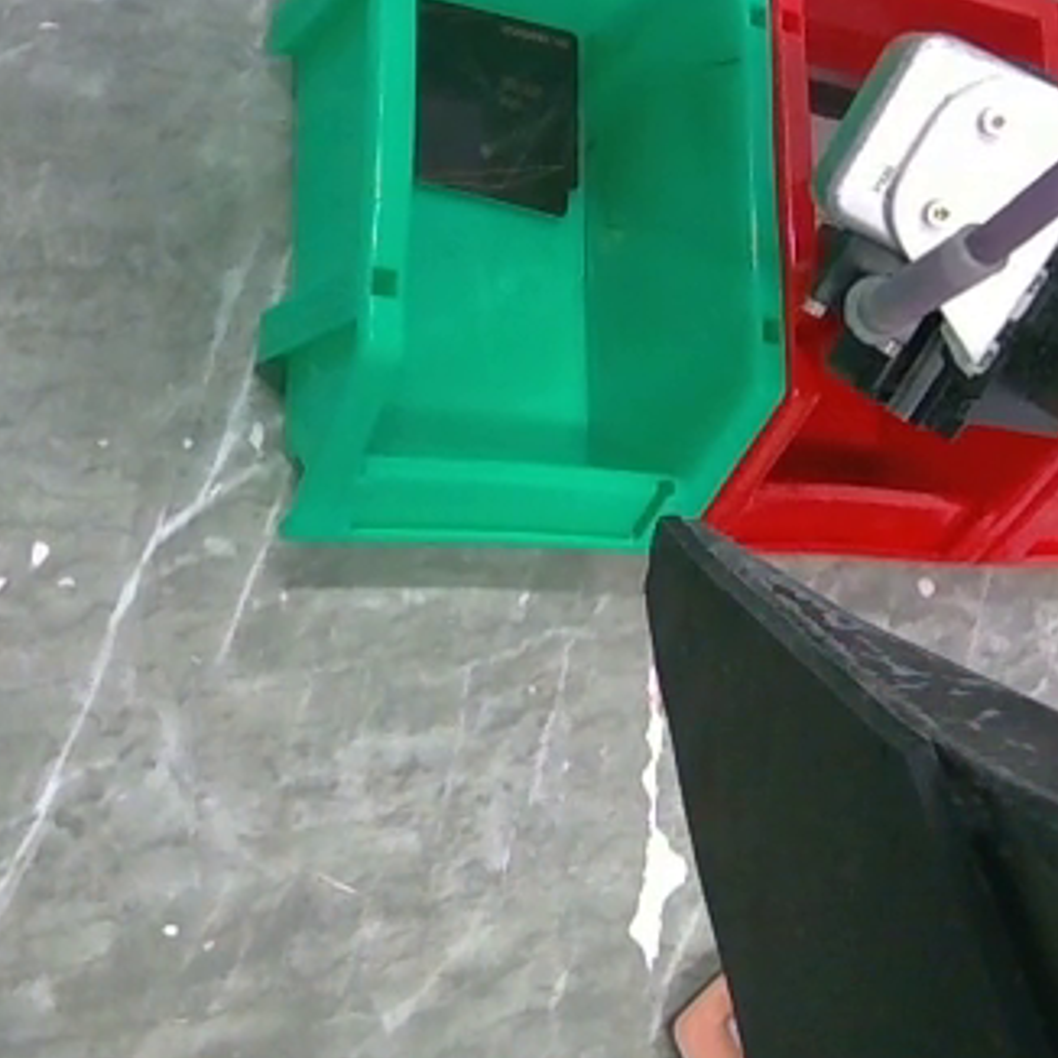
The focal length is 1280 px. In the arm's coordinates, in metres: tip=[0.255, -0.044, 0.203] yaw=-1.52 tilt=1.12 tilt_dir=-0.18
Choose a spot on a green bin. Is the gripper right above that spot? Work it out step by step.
Green bin: pixel (533, 365)
Going straight down, the gripper lands at: (46, 597)
Offset right in the picture ≈ 0.144 m
Offset up in the picture ≈ 0.073 m
Picture right, in the arm's axes = (cos(yaw), sin(yaw)) = (cos(-1.52), sin(-1.52)) = (0.051, -0.999)
Picture up, in the arm's axes = (-sin(yaw), cos(yaw)) = (0.999, 0.051)
Move = offset right × picture right + offset up × picture up = 0.144 × (0.051, -0.999) + 0.073 × (0.999, 0.051) = (0.080, -0.140) m
Goal = tip + move = (0.255, -0.044) + (0.080, -0.140) = (0.335, -0.184) m
Distance to move = √(0.080² + (-0.140)²) = 0.161 m
Lined up (within 0.02 m)? 0.161 ≥ 0.02, so no
